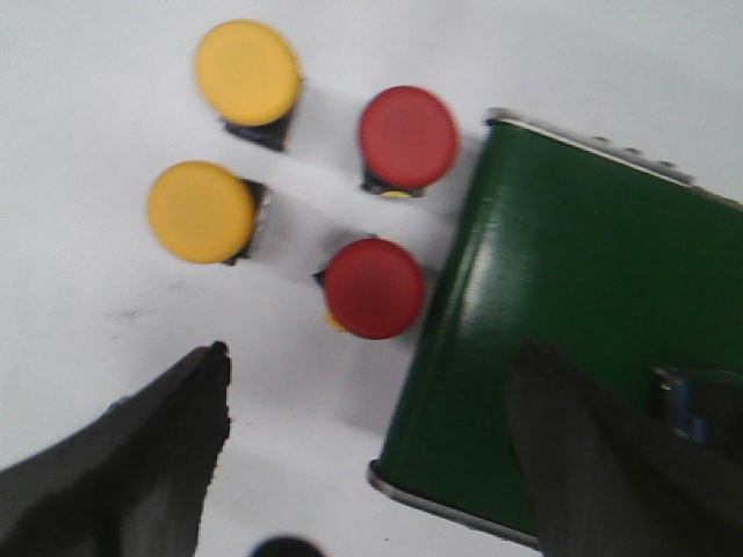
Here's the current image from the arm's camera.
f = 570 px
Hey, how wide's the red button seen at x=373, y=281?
Best guess: 38 millimeters.

